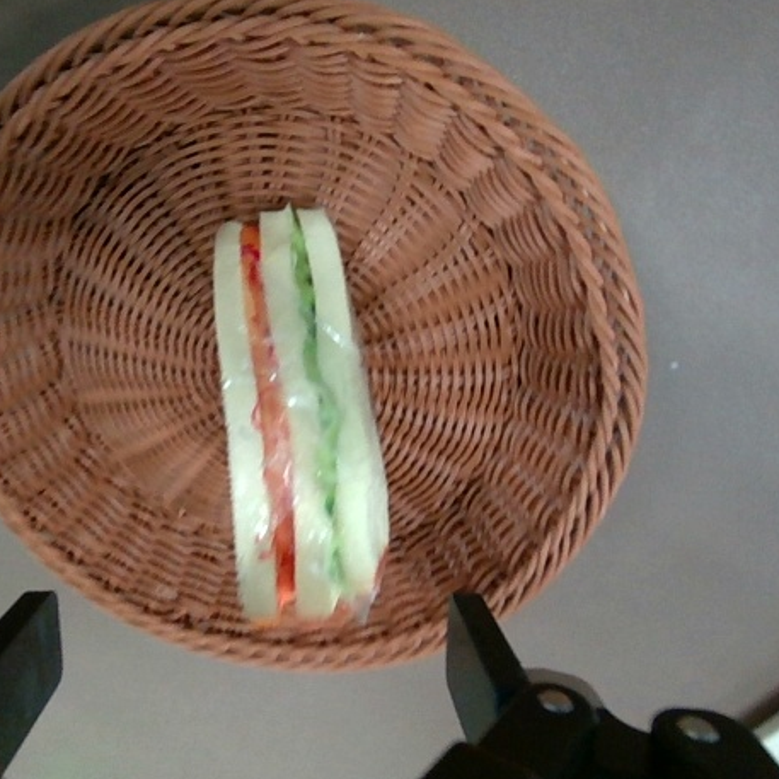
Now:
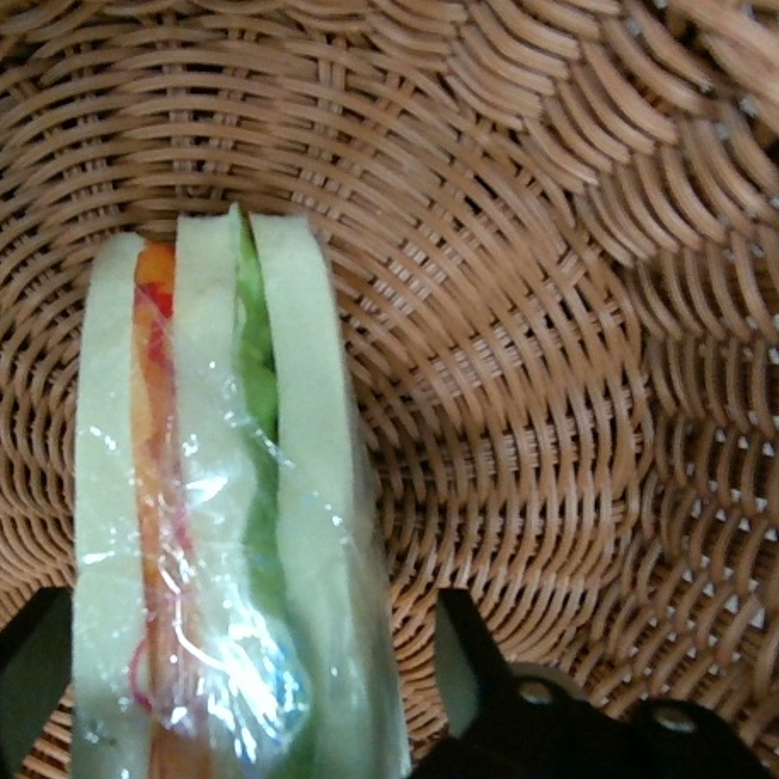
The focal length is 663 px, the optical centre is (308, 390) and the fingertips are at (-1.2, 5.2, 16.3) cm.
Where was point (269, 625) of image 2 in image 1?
[314, 388]
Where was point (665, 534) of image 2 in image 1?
[531, 379]
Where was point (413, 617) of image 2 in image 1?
[393, 443]
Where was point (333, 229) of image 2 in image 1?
[338, 215]
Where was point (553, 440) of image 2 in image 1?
[463, 329]
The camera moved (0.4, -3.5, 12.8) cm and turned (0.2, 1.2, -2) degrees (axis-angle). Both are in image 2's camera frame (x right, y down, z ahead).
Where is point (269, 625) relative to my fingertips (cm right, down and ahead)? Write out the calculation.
In image 1: (314, 388)
Lens distortion: small
Without the rotation = (314, 388) rotated by (-0.2, -1.2, 2) degrees = (300, 390)
Parallax in y = 390 - 625 = -235 px
Pixels from centre = 390 - 390 = 0 px
Depth = (focal length * move down - pixels from centre * move ahead) / parallax = (663 * (-3.5) - 0 * 12.8) / (-235) = (-2320.5 - 0) / (-235) = -2320.5 / (-235) = 9.9 cm
Right of the camera = (x - centre x) * depth / focal length = (269 - 308) * 9.9 / 663 = -0.6 cm
Down from the camera = (y - centre y) * depth / focal length = (625 - 390) * 9.9 / 663 = 3.5 cm
From the fingertips = (right, down, depth) - fingertips = (-0.6, 3.5, 9.9) - (-1.2, 5.2, 16.3) = (0.6, -1.7, -6.4) cm
Is that point where the fingertips would close? no
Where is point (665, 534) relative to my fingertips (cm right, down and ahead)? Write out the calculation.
In image 1: (531, 379)
Lens distortion: small
Without the rotation = (531, 379) rotated by (-0.2, -1.2, 2) degrees = (516, 389)
Parallax in x = 516 - 665 = -149 px
Pixels from centre = 516 - 308 = 208 px
Depth = (focal length * move right - pixels from centre * move ahead) / parallax = (663 * 0.4 - 208 * 12.8) / (-149) = (265.2 - 2662.4) / (-149) = -2397.2 / (-149) = 16.1 cm
Right of the camera = (x - centre x) * depth / focal length = (665 - 308) * 16.1 / 663 = 8.7 cm
Down from the camera = (y - centre y) * depth / focal length = (534 - 390) * 16.1 / 663 = 3.5 cm
From the fingertips = (right, down, depth) - fingertips = (8.7, 3.5, 16.1) - (-1.2, 5.2, 16.3) = (9.9, -1.7, -0.2) cm
Is that point where the fingertips would close? no
